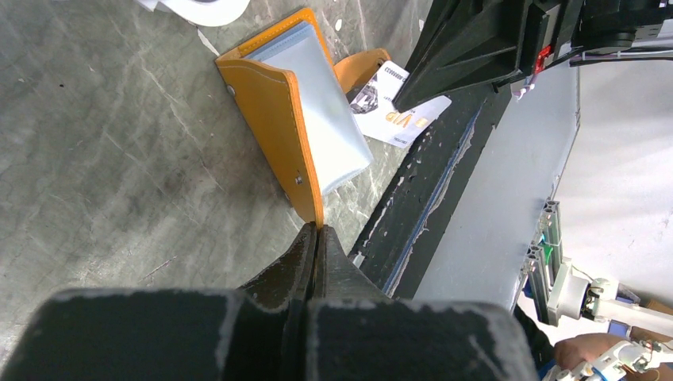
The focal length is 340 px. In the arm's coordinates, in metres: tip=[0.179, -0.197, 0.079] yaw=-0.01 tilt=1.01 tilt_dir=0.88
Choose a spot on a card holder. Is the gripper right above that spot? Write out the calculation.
Card holder: at (263, 86)
Spot straight below the gripper: (235, 205)
Offset right in the image ≈ -0.012 m (measured in the arm's xy plane; from this camera angle, the point appears right of the landing spot)
Offset up in the image ≈ 0.062 m
Image right, in the arm's axes = (cos(yaw), sin(yaw)) = (cos(-0.01), sin(-0.01)) = (1.000, -0.010)
Image up, in the arm's axes = (-sin(yaw), cos(yaw)) = (0.010, 1.000)
Move = offset right × image right + offset up × image up = -0.012 × (1.000, -0.010) + 0.062 × (0.010, 1.000) = (-0.011, 0.062) m
Target = tip + move = (0.179, -0.197) + (-0.011, 0.062) = (0.168, -0.135) m
Distance to move = √((-0.011)² + 0.062²) = 0.063 m
Lined up (within 0.02 m)? 0.063 ≥ 0.02, so no
